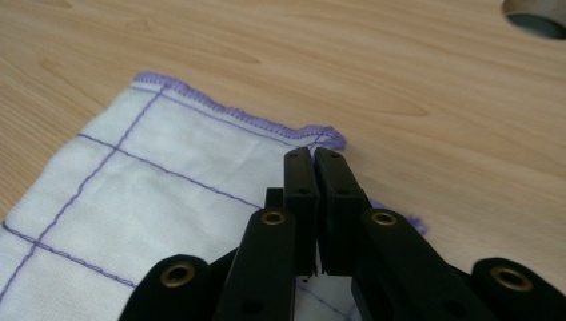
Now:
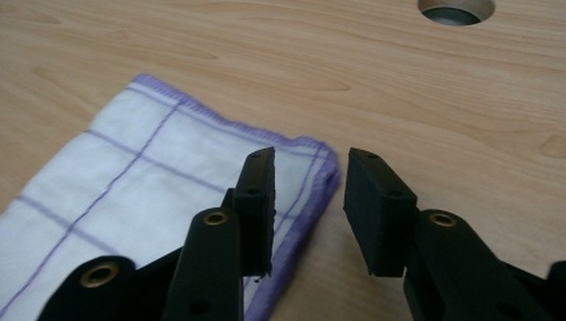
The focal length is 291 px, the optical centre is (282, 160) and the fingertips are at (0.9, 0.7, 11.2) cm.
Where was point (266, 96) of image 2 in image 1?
[323, 116]
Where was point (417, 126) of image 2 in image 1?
[519, 170]
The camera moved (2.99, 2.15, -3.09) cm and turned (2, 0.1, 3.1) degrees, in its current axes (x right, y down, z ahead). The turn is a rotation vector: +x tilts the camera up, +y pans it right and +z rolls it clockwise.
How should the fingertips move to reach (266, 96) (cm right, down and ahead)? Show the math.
In image 1: (323, 116)
Lens distortion: small
Without the rotation = (323, 116) rotated by (-2, -0.1, -3.1) degrees = (320, 124)
Shift in x = 320 - 266 = 54 px
Pixels from centre = 320 - 282 = 38 px
Depth = (focal length * move right - pixels from centre * move ahead) / shift = (291 * 2.99 - 38 * (-3.09)) / 54 = (870.09 - (-117.42)) / 54 = 987.51 / 54 = 18.3 cm
Right of the camera = (x - centre x) * depth / focal length = (266 - 282) * 18.3 / 291 = -1.0 cm
Down from the camera = (y - centre y) * depth / focal length = (96 - 160) * 18.3 / 291 = -4.0 cm
From the fingertips = (right, down, depth) - fingertips = (-1.0, -4.0, 18.3) - (0.9, 0.7, 11.2) = (-1.9, -4.7, 7.1) cm
Between the fingers? no
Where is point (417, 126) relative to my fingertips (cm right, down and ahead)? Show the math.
In image 1: (519, 170)
Lens distortion: small
Without the rotation = (519, 170) rotated by (-2, -0.1, -3.1) degrees = (519, 167)
Shift in x = 519 - 417 = 102 px
Pixels from centre = 519 - 282 = 237 px
Depth = (focal length * move right - pixels from centre * move ahead) / shift = (291 * 2.99 - 237 * (-3.09)) / 102 = (870.09 - (-732.33)) / 102 = 1602.42 / 102 = 15.7 cm
Right of the camera = (x - centre x) * depth / focal length = (417 - 282) * 15.7 / 291 = 7.3 cm
Down from the camera = (y - centre y) * depth / focal length = (126 - 160) * 15.7 / 291 = -1.8 cm
From the fingertips = (right, down, depth) - fingertips = (7.3, -1.8, 15.7) - (0.9, 0.7, 11.2) = (6.4, -2.5, 4.5) cm
Between the fingers? no
